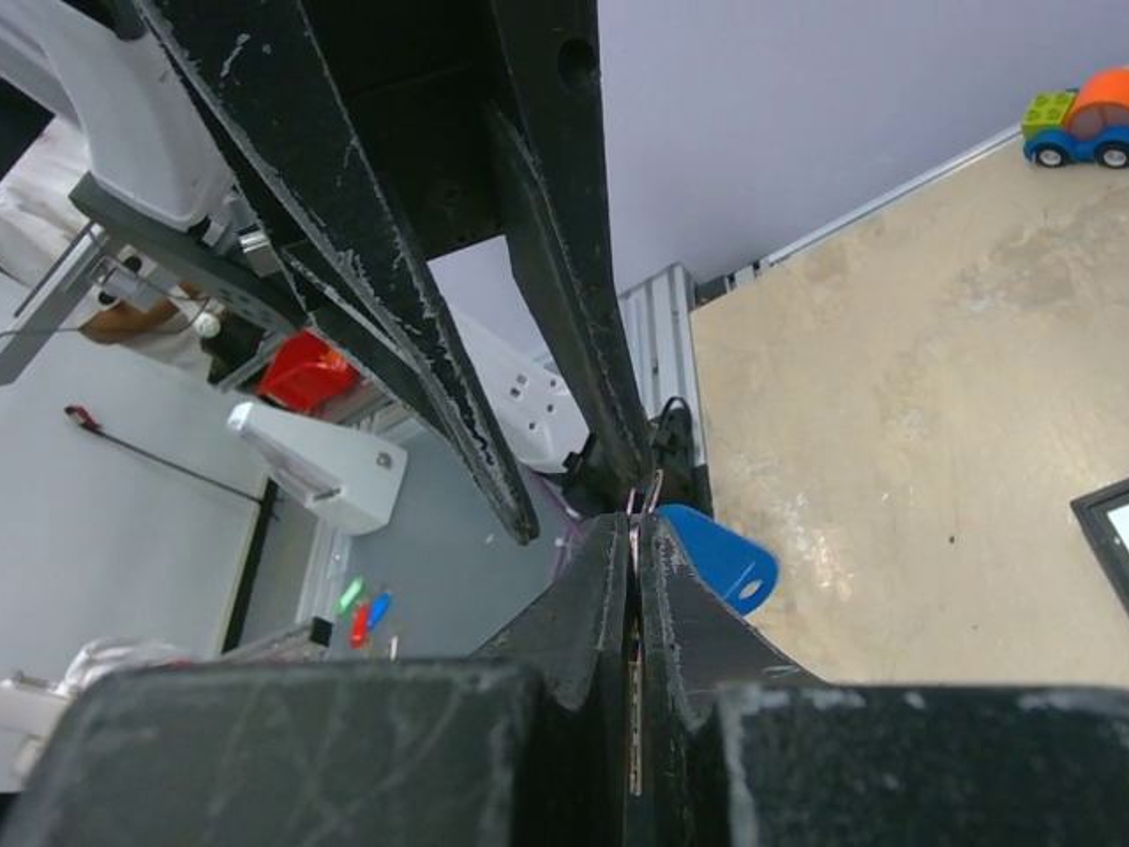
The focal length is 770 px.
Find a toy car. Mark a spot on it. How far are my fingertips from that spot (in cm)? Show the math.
Where the fingertips would meet: at (632, 569), depth ≈ 14.8 cm
Toy car: at (1098, 124), depth ≈ 57.2 cm
Ahead = object depth - fingertip depth = 57.2 - 14.8 = 42.4 cm
Right of the fingertips ≈ 34.6 cm
Down from the fingertips ≈ -26.0 cm
Total distance = √(ahead² + right² + down²) = √(42.4² + 34.6² + (-26.0)²) = 60.6 cm
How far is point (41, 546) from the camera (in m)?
2.252
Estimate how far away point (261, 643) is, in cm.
92.3
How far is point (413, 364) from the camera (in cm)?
13.9
